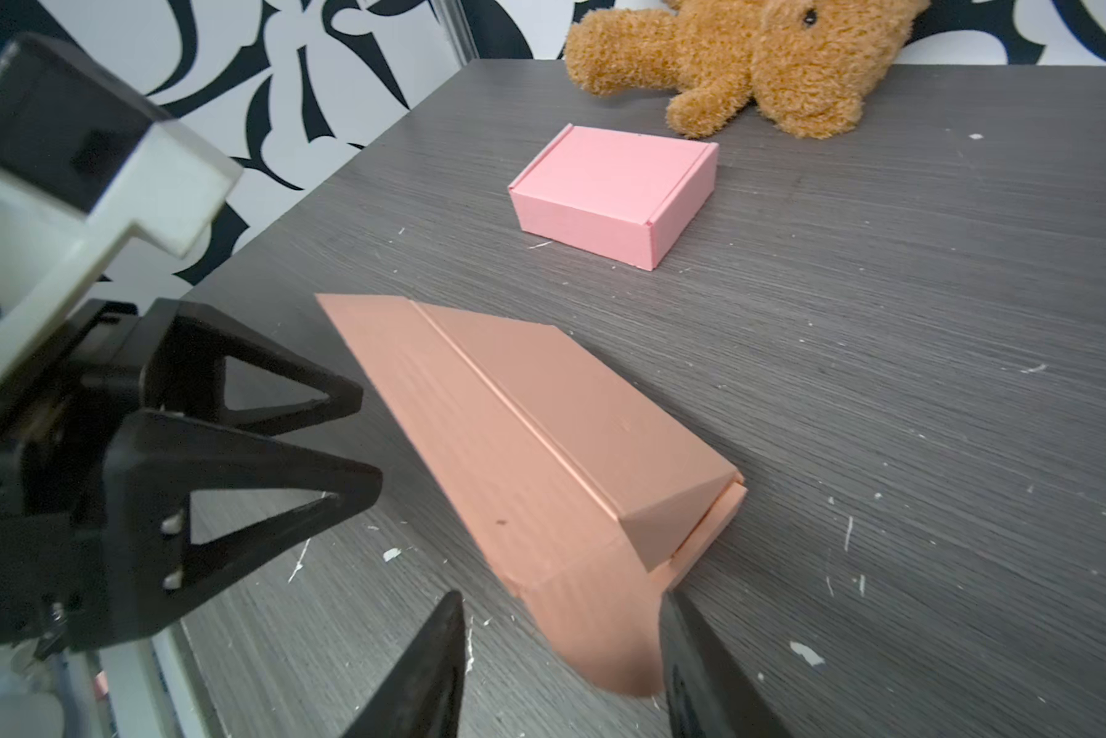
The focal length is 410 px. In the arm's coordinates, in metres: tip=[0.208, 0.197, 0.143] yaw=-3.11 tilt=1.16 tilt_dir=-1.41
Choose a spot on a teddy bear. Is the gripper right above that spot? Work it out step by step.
Teddy bear: pixel (803, 55)
Where the gripper would land: (560, 610)
Gap right in the picture ≈ 0.191 m
Gap up in the picture ≈ 0.382 m
Picture right, in the arm's axes = (cos(yaw), sin(yaw)) = (cos(-3.11), sin(-3.11)) = (-1.000, -0.032)
Picture up, in the arm's axes = (-sin(yaw), cos(yaw)) = (0.032, -1.000)
Move = gap right × picture right + gap up × picture up = 0.191 × (-1.000, -0.032) + 0.382 × (0.032, -1.000) = (-0.179, -0.388) m
New position = tip + move = (0.208, 0.197) + (-0.179, -0.388) = (0.029, -0.191) m
Length of the move = √((-0.179)² + (-0.388)²) = 0.427 m
Lined up (within 0.02 m)? 0.427 ≥ 0.02, so no
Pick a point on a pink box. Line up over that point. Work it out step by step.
Pink box: pixel (610, 193)
Where the gripper would land: (560, 610)
Gap right in the picture ≈ 0.019 m
Gap up in the picture ≈ 0.299 m
Picture right, in the arm's axes = (cos(yaw), sin(yaw)) = (cos(-3.11), sin(-3.11)) = (-1.000, -0.032)
Picture up, in the arm's axes = (-sin(yaw), cos(yaw)) = (0.032, -1.000)
Move = gap right × picture right + gap up × picture up = 0.019 × (-1.000, -0.032) + 0.299 × (0.032, -1.000) = (-0.009, -0.300) m
New position = tip + move = (0.208, 0.197) + (-0.009, -0.300) = (0.199, -0.103) m
Length of the move = √((-0.009)² + (-0.300)²) = 0.300 m
Already lined up (within 0.02 m)? 0.300 ≥ 0.02, so no
